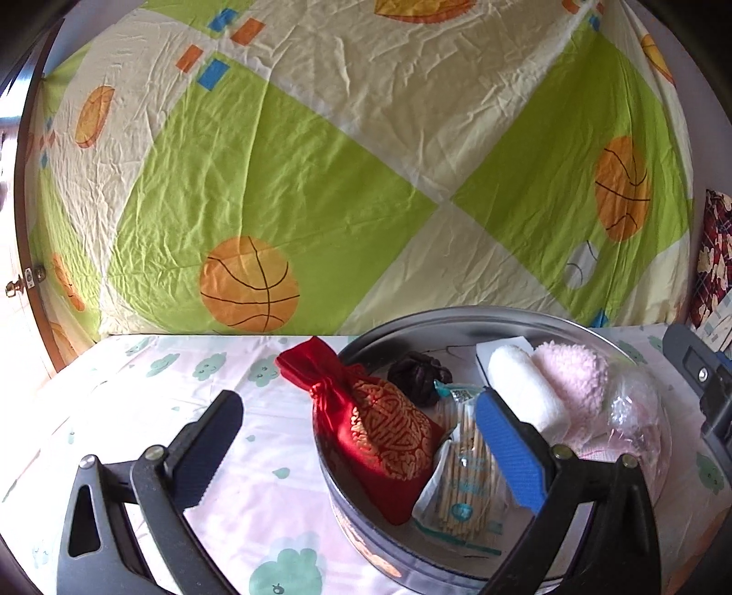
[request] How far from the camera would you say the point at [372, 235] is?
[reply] 31.0 centimetres.
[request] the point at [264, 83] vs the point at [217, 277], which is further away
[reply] The point at [217, 277].
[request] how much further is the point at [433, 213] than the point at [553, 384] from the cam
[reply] 14.9 centimetres.
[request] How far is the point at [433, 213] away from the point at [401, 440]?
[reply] 24.6 centimetres.
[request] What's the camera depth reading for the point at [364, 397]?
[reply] 15.7 centimetres.
